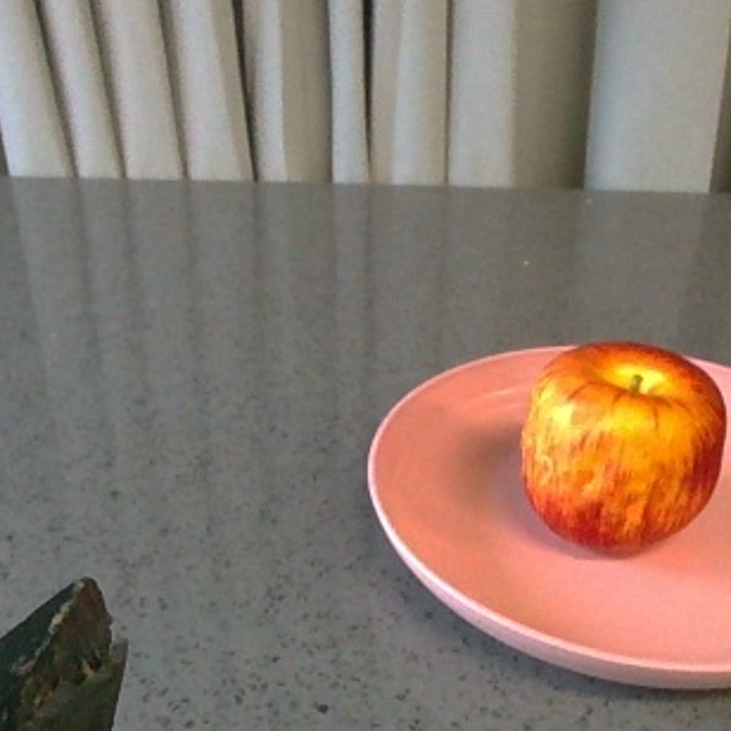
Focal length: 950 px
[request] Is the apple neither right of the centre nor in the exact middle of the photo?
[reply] no
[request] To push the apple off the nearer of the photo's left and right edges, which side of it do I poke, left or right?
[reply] left
